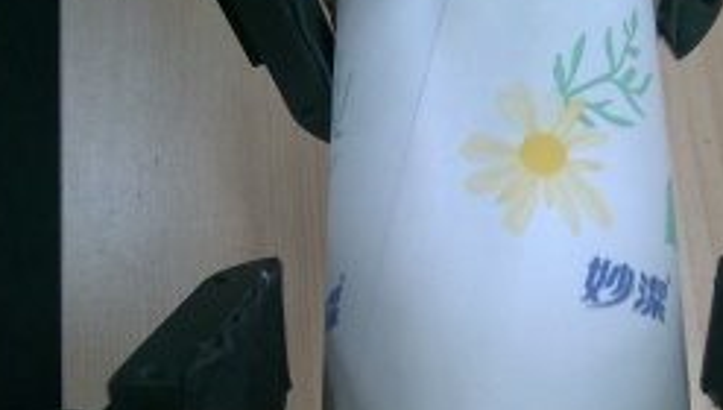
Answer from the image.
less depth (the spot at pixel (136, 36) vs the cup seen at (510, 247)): The cup seen at (510, 247).
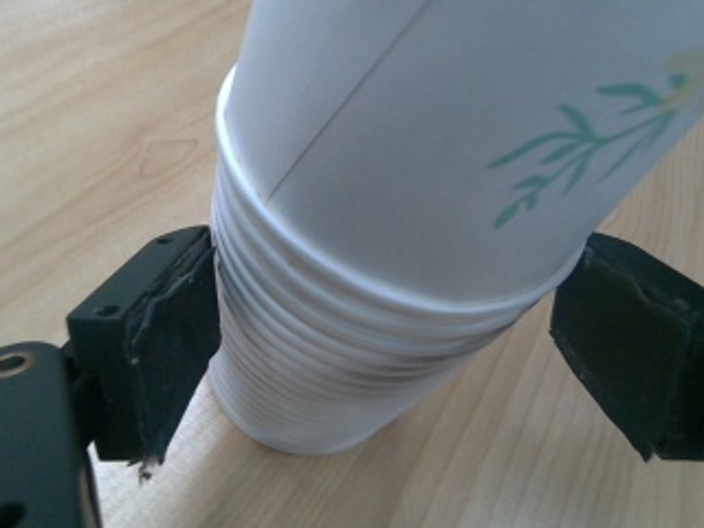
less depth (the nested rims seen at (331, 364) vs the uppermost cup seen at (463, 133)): The uppermost cup.
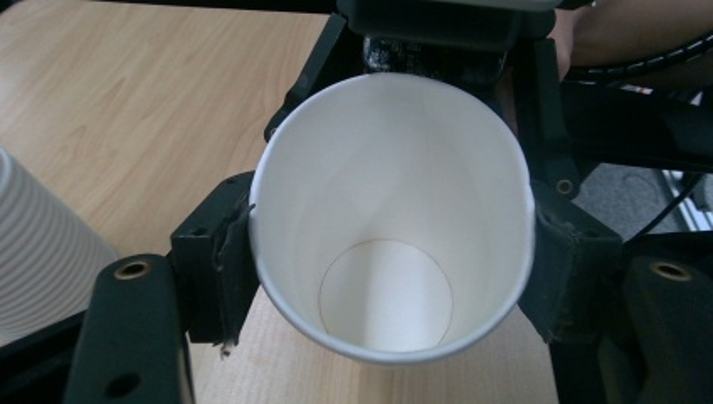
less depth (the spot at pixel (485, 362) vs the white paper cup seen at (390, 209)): The white paper cup seen at (390, 209).
